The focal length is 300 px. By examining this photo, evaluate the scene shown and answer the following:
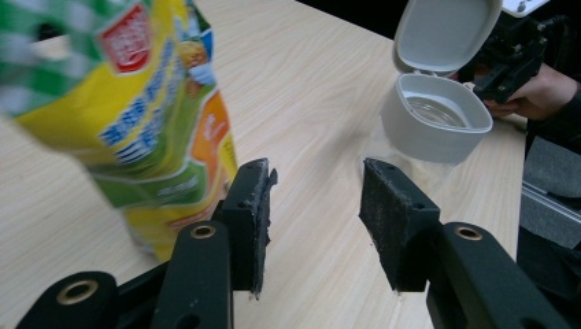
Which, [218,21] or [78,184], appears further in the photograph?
[218,21]

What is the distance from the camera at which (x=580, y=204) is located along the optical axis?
3.917 ft

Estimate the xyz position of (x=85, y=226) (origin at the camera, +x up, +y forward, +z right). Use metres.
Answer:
(-0.049, 0.233, -0.162)

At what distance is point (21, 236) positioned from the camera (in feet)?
0.725

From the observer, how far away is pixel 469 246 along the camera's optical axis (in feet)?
0.208

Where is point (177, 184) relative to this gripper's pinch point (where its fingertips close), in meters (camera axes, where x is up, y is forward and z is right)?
(-0.001, 0.013, -0.058)

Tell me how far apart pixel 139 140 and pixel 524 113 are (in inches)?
18.61

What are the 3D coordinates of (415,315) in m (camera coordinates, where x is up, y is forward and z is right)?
(-0.116, 0.227, 0.096)

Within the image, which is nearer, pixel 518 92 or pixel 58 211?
pixel 58 211

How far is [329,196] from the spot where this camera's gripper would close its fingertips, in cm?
18.1

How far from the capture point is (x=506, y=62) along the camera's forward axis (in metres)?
0.334

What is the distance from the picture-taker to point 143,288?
2.53 inches

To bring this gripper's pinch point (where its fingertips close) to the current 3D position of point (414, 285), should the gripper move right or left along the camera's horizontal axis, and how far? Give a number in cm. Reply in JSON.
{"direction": "right", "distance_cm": 2.3}

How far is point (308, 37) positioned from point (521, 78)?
12.64 inches

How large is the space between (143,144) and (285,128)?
0.841 ft

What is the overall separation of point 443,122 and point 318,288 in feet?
0.601

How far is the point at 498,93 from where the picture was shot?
0.323m

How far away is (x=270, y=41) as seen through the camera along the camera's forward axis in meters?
0.488

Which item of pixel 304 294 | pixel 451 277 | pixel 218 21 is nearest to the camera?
pixel 451 277

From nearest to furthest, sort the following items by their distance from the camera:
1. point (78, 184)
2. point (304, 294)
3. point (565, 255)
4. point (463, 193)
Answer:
point (304, 294)
point (78, 184)
point (463, 193)
point (565, 255)

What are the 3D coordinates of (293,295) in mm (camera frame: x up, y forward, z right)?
(-98, 223, 2)

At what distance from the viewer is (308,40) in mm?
514

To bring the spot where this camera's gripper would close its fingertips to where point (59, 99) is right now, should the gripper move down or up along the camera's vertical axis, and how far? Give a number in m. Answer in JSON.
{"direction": "up", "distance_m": 0.023}

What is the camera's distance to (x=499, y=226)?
29.9 centimetres

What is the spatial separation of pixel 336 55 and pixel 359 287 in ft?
1.240

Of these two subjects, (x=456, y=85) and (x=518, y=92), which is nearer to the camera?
(x=456, y=85)

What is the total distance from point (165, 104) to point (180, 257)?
0.068 m
